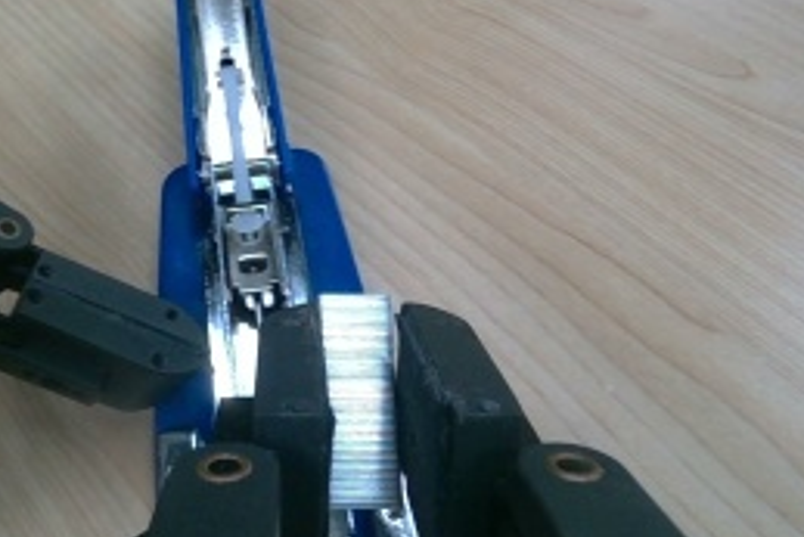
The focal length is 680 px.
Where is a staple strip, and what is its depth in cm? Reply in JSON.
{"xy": [358, 401], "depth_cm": 9.4}
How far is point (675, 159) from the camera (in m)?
0.204
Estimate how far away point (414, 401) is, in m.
0.085
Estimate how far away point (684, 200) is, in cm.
19.6
